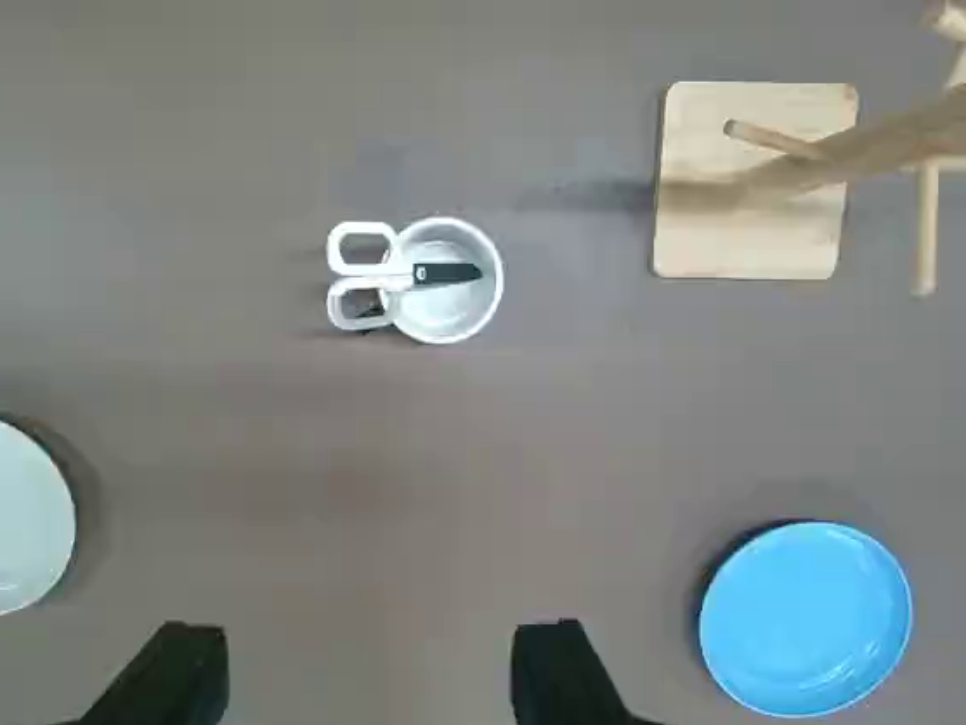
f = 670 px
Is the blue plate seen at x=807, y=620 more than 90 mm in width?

yes

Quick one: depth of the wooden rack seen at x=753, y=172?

Its depth is about 56.1 cm.

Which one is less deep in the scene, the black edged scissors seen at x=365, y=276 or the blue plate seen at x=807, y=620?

The black edged scissors is nearer.

